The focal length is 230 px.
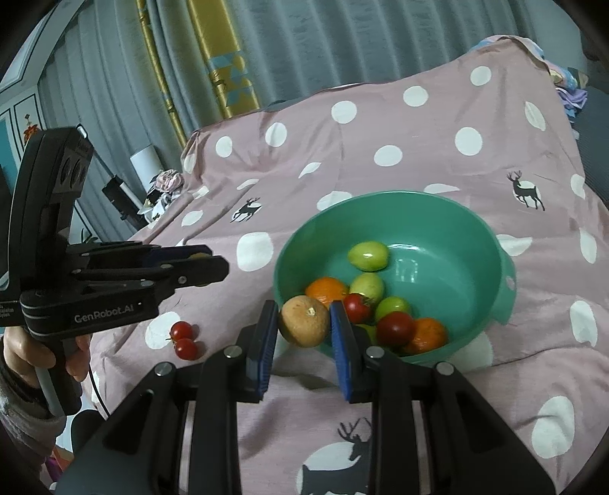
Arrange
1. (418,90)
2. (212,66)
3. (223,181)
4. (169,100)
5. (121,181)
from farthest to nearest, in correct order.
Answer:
(121,181) → (169,100) → (212,66) → (223,181) → (418,90)

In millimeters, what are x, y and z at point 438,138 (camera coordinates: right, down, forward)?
(305, -255, 431)

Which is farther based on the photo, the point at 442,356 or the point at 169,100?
the point at 169,100

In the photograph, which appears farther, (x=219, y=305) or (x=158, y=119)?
(x=158, y=119)

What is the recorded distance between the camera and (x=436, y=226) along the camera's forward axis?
23.7 cm

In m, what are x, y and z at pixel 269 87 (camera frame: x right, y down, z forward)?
(-0.165, -0.724, 0.857)

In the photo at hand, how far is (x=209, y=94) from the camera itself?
0.932 m

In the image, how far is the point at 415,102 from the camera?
0.452 m

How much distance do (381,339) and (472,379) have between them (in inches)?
3.73

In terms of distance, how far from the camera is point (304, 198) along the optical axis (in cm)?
47.1

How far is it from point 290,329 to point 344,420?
115 mm

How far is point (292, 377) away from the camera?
6.47 inches

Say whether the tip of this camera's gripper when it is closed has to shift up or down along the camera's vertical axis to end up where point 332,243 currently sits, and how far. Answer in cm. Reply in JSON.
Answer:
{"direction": "up", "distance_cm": 4.3}

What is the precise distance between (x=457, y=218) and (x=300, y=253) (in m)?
0.174

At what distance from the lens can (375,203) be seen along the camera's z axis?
0.876 ft

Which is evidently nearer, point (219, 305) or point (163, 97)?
point (219, 305)

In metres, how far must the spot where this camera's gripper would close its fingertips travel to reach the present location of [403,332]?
0.079

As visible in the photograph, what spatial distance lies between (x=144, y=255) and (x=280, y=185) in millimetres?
451

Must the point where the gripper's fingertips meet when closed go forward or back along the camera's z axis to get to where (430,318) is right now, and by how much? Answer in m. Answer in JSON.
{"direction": "forward", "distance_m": 0.041}

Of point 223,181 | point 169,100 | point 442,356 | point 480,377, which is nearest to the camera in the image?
point 442,356

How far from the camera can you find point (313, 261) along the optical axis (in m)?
0.264

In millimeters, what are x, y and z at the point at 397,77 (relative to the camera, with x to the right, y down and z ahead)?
(378, -713, 720)

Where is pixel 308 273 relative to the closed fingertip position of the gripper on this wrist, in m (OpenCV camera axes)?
(0.002, -0.010, 0.126)

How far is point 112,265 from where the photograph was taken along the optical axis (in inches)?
5.18

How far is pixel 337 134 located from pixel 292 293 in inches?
19.28

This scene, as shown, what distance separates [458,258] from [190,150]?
0.814 m

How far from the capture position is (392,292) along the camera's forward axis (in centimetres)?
24.2
